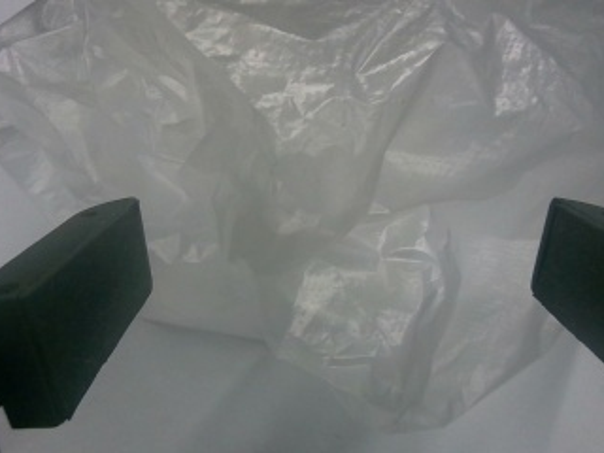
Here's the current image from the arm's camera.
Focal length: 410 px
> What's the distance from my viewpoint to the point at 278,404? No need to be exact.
0.13 m.
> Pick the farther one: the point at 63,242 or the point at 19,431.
The point at 19,431.
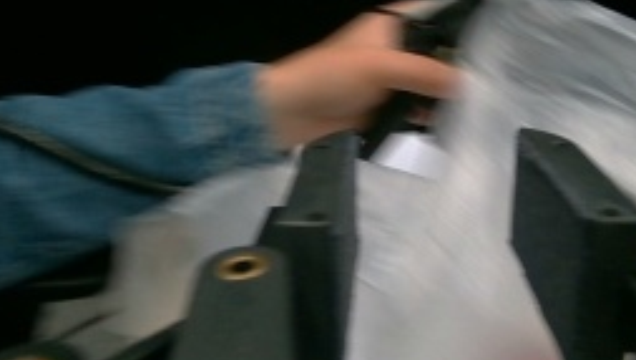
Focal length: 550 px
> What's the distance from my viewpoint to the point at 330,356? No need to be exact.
0.08 m.
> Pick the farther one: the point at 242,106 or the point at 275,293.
The point at 242,106.
